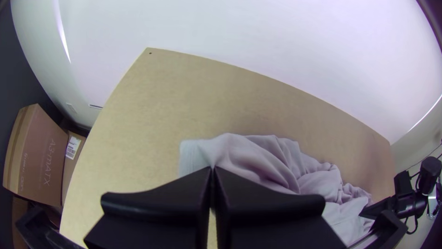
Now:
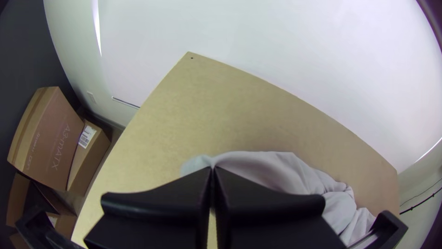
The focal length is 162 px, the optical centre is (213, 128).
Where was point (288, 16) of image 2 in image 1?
out of view
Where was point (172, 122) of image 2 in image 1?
[130, 121]
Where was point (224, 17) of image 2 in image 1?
[176, 6]
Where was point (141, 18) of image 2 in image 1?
[99, 23]
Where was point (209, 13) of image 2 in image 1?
[160, 5]
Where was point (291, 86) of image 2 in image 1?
[258, 65]
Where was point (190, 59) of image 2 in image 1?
[148, 55]
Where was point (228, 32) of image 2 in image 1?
[182, 21]
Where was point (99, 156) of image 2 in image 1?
hidden
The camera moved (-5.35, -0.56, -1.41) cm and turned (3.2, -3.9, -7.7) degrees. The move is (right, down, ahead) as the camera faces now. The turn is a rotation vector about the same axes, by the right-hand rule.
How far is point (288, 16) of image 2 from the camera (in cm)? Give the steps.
In image 1: out of view, so can't triangulate
Depth by eye ≈ 26.0 cm
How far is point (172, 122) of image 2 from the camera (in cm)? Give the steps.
In image 1: (130, 121)
Lens distortion: too large to triangulate
Depth by eye ≈ 28.6 cm
